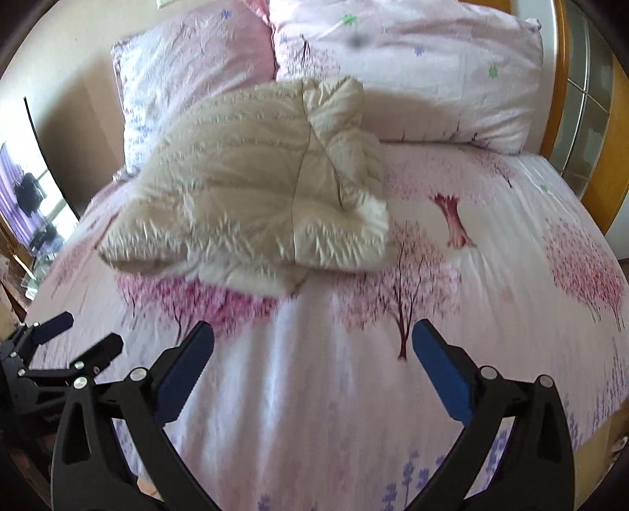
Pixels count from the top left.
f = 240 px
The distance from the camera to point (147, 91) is 31.8cm.
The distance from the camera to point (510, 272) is 17.9cm.
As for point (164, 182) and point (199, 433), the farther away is point (164, 182).
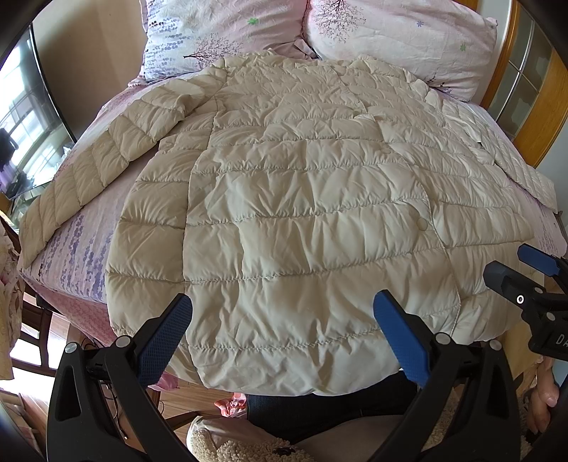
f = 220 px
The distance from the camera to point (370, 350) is 10.9cm.
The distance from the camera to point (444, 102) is 29.3cm.
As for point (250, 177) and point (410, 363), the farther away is point (250, 177).
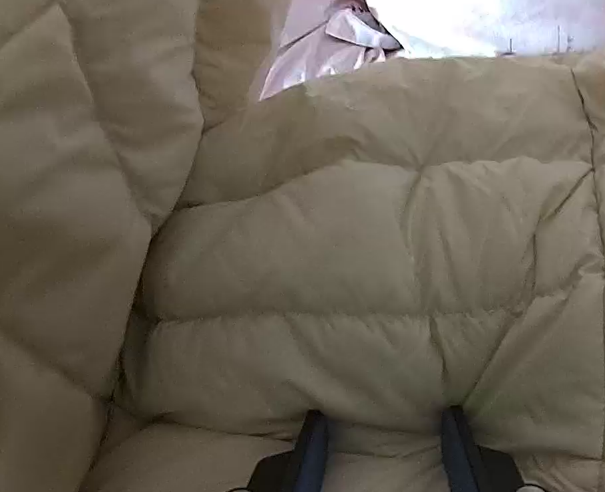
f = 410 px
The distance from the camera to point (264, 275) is 10.9cm.
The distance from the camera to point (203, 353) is 11.3cm.
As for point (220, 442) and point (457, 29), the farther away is point (457, 29).
